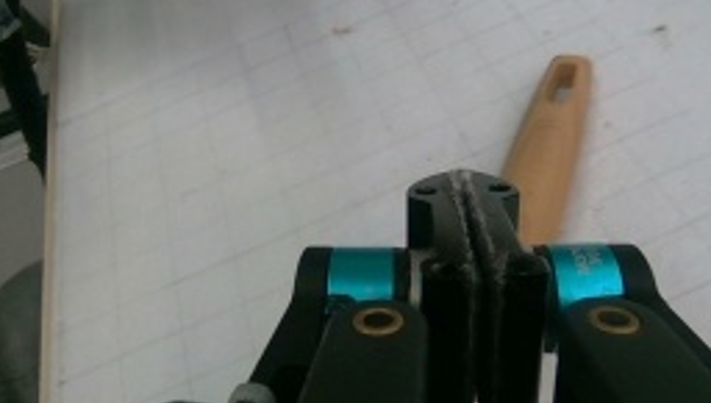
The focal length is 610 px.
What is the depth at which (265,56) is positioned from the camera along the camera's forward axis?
0.29 metres

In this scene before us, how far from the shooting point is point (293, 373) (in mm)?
65

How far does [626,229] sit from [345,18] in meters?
0.17

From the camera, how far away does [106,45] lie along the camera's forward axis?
0.33 metres

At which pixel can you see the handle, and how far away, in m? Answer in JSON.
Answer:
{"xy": [548, 143], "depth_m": 0.193}

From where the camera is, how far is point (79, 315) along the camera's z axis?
0.23 m

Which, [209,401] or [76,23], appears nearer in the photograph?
[209,401]

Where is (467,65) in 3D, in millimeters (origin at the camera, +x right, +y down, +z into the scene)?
(47, -56, 246)

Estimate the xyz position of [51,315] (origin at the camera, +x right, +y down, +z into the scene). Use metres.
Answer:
(-0.114, 0.043, 0.235)

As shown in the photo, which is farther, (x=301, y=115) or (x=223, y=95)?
(x=223, y=95)

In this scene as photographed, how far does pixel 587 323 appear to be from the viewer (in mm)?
64

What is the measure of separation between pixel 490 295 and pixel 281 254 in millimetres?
153

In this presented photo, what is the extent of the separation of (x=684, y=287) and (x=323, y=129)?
14.5 cm

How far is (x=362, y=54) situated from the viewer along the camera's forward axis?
0.27 m

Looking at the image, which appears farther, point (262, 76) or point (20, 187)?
point (20, 187)

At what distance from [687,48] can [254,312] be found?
0.608 ft

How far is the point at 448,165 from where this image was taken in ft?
0.72

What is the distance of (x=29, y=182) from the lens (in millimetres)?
1356
